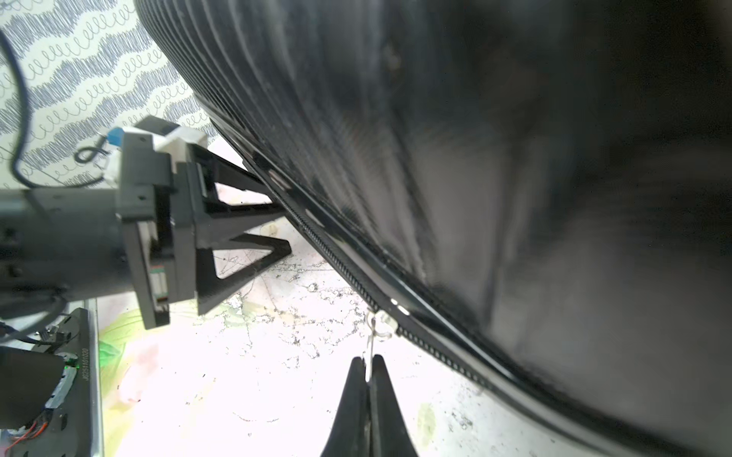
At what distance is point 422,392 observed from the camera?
0.576 ft

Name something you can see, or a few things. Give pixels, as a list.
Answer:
- zipper track [337,260]
- slider [384,320]

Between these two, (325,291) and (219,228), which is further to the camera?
(325,291)

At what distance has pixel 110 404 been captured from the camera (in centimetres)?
25.9

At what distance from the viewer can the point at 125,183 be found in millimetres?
124

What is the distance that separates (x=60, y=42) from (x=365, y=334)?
22.74 inches

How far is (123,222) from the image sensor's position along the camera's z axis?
115mm

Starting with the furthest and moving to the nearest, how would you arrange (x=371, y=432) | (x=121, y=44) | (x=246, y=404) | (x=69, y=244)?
1. (x=121, y=44)
2. (x=246, y=404)
3. (x=69, y=244)
4. (x=371, y=432)

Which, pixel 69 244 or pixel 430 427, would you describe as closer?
pixel 69 244

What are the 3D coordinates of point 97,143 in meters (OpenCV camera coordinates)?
(-0.459, -0.132, 0.441)

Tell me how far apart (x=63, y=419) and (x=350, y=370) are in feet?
1.176

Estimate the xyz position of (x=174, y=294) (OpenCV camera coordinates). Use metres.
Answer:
(-0.108, 0.037, 0.147)

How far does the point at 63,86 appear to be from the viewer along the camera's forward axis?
39.1 cm

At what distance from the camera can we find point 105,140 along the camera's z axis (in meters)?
0.447

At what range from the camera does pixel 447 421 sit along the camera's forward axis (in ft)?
0.534

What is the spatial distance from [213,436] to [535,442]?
0.232m

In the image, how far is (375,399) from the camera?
0.075 m

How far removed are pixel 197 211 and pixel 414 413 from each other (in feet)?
0.578
